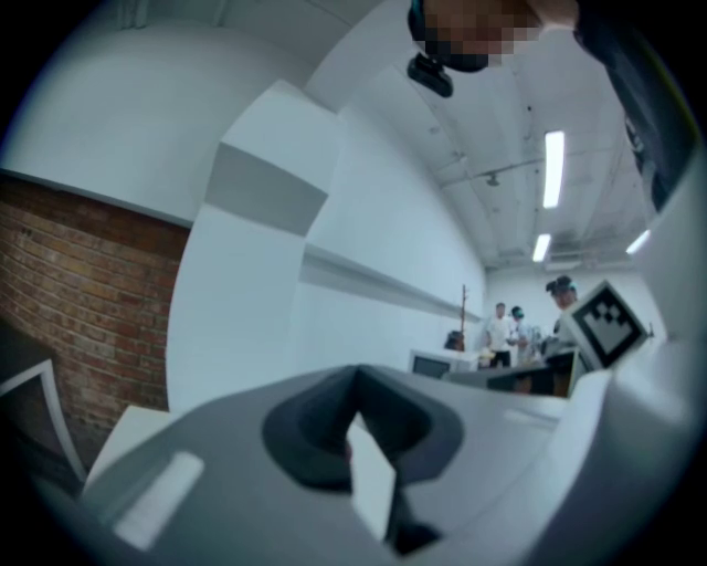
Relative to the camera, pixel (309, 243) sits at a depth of 785mm.
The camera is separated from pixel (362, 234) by 1005mm.
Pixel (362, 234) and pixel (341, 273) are 282mm apart.
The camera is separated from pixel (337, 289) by 1046mm.
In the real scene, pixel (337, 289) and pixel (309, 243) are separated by 366mm, point to point.
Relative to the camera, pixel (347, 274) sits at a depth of 1110mm.
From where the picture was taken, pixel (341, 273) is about 1081mm away.
